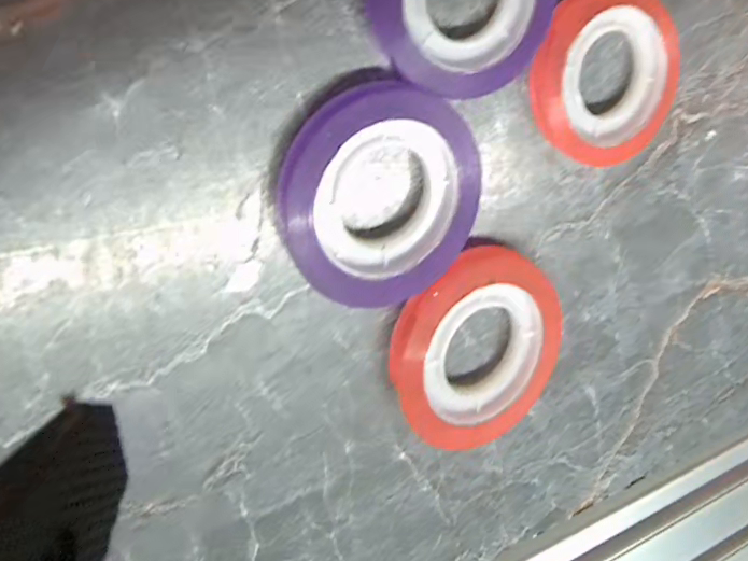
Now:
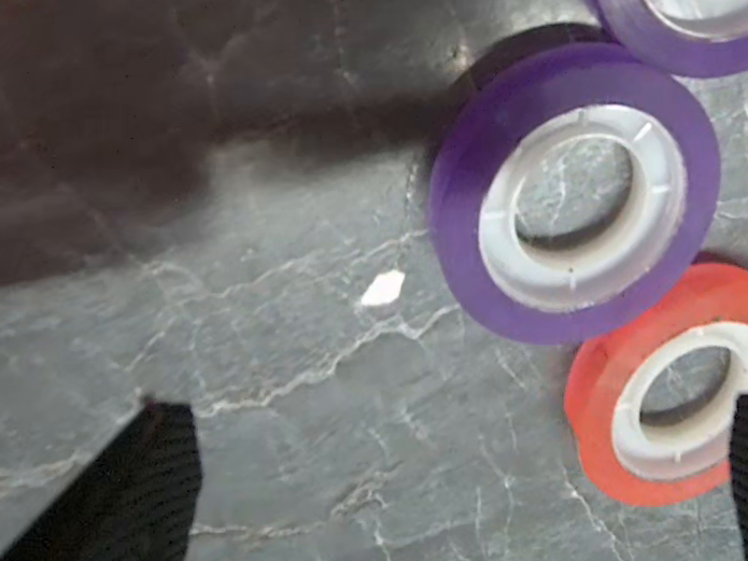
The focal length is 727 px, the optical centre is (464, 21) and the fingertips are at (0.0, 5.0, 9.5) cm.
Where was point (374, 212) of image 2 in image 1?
[236, 213]
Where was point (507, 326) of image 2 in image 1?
[340, 297]
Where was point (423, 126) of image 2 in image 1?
[271, 145]
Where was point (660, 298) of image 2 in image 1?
[448, 268]
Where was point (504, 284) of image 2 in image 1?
[336, 262]
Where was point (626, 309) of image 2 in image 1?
[426, 278]
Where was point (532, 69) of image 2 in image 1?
[346, 100]
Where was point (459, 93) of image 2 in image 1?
[296, 119]
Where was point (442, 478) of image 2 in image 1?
[295, 446]
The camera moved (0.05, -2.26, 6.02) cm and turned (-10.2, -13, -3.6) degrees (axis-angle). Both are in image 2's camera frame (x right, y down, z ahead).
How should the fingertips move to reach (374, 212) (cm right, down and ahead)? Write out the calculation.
Match in image 1: (236, 213)
Lens distortion: small
Corrected for the turn = (236, 213) rotated by (10.2, 13, 3.6) degrees = (405, 65)
Parallax in y = 65 - 212 = -147 px
Pixels from centre = 65 - 21 = 44 px
Depth = (focal length * move down - pixels from centre * move ahead) / parallax = (727 * (-2.26) - 44 * 6.02) / (-147) = (-1643.02 - 264.88) / (-147) = -1907.9 / (-147) = 13.0 cm
Right of the camera ~ -1.6 cm
Down from the camera ~ 3.2 cm
Offset = (right, down, depth) - fingertips = (-1.6, 3.2, 13.0) - (0.0, 5.0, 9.5) = (-1.6, -1.8, 3.5) cm
Between the fingers? no
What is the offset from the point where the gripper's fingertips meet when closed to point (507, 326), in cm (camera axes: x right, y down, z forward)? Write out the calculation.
Match in image 1: (340, 297)
Lens distortion: small
Corrected for the turn = (340, 297) rotated by (10.2, 13, 3.6) degrees = (496, 151)
Parallax in y = 151 - 326 = -175 px
Pixels from centre = 151 - 21 = 130 px
Depth = (focal length * move down - pixels from centre * move ahead) / parallax = (727 * (-2.26) - 130 * 6.02) / (-175) = (-1643.02 - 782.6) / (-175) = -2425.62 / (-175) = 13.9 cm
Right of the camera ~ 0.8 cm
Down from the camera ~ 5.4 cm
Offset = (right, down, depth) - fingertips = (0.8, 5.4, 13.9) - (0.0, 5.0, 9.5) = (0.8, 0.4, 4.4) cm
Between the fingers? no
